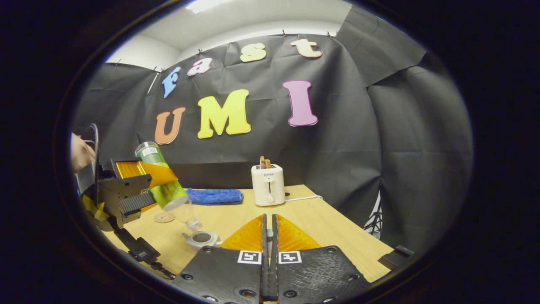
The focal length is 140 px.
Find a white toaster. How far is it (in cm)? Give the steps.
Pixel: (268, 185)
Endpoints: (252, 186), (283, 183)
Size in the image = √((283 - 252)² + (186 - 183)²) = 31 px
Actual size ≈ 12.3 cm
Depth = focal length · actual size / size in the image = 140 · 12.3 / 31 = 55.5 cm
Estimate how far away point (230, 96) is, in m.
0.765
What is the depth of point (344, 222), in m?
0.311
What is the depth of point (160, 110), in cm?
80.1
